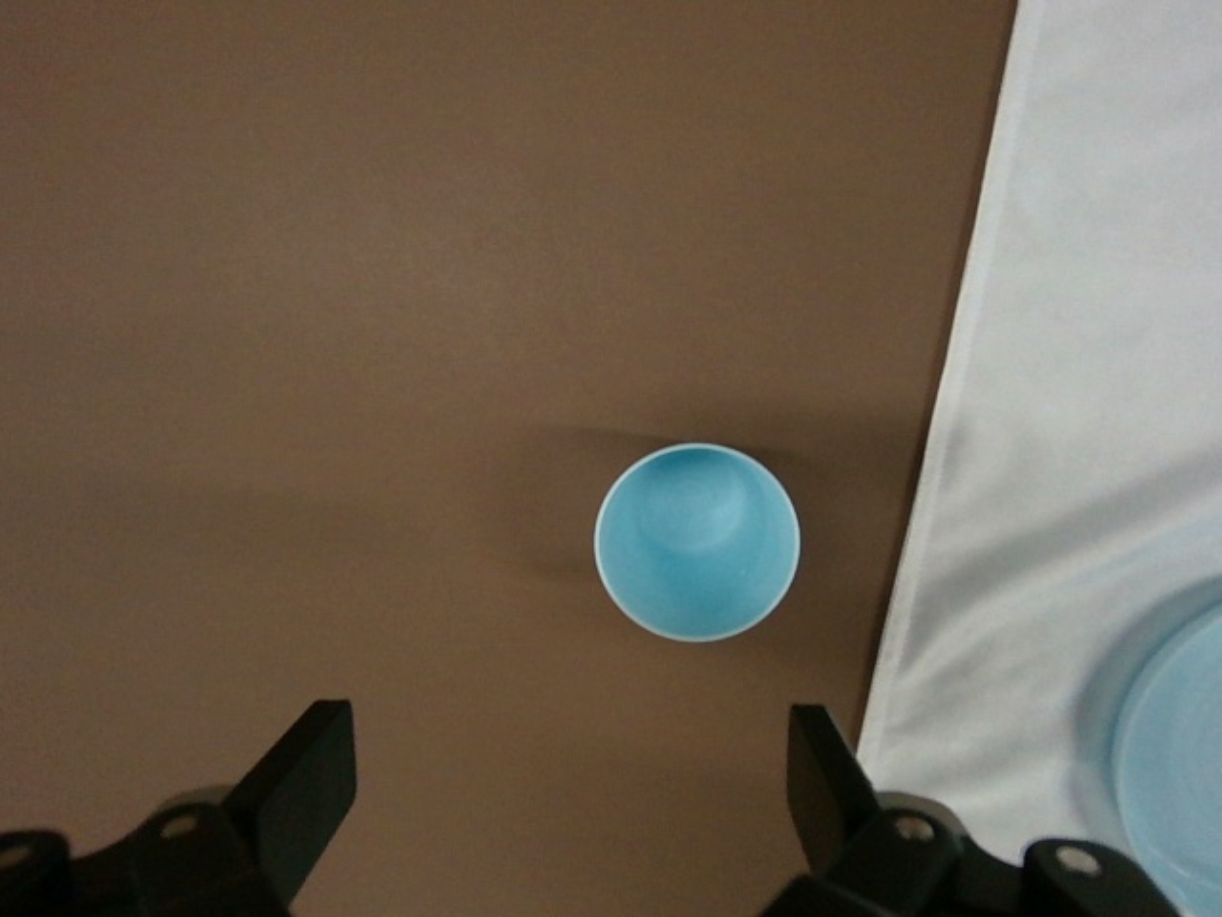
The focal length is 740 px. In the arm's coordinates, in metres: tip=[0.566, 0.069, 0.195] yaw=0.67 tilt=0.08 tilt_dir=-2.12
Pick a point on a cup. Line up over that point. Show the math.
Cup: at (695, 541)
Going straight down, the gripper lands at: (615, 585)
Gap right in the image ~ 0.035 m
Gap up in the image ~ 0.002 m
Image right, in the arm's axes = (cos(yaw), sin(yaw)) = (cos(0.67), sin(0.67)) = (0.784, 0.621)
Image up, in the arm's axes = (-sin(yaw), cos(yaw)) = (-0.621, 0.784)
Move = gap right * image right + gap up * image up = 0.035 * (0.784, 0.621) + 0.002 * (-0.621, 0.784) = (0.026, 0.023) m
Target = tip + move = (0.566, 0.069) + (0.026, 0.023) = (0.592, 0.092) m
Length of the move = sqrt(0.026**2 + 0.023**2) = 0.035 m
Lined up already (within 0.02 m)? 0.035 >= 0.02, so no
